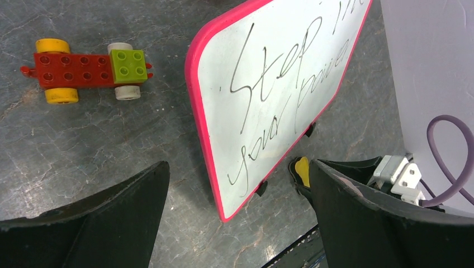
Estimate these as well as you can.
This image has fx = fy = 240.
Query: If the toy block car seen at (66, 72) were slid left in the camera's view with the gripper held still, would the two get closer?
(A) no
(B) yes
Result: A
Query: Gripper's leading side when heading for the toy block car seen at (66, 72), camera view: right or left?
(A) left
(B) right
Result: A
